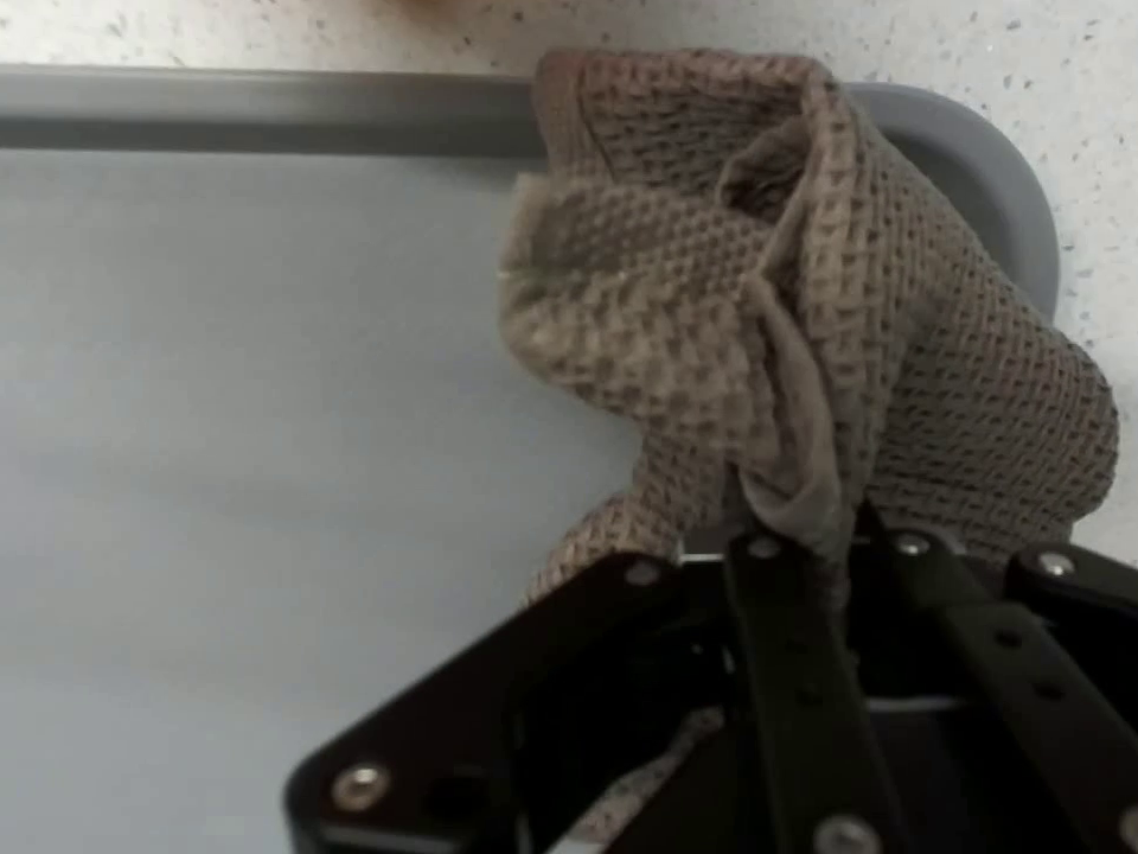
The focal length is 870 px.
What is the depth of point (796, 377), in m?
0.131
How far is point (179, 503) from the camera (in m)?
0.256
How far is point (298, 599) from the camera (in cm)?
27.0
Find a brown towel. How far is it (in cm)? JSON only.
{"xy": [907, 307], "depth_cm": 13.4}
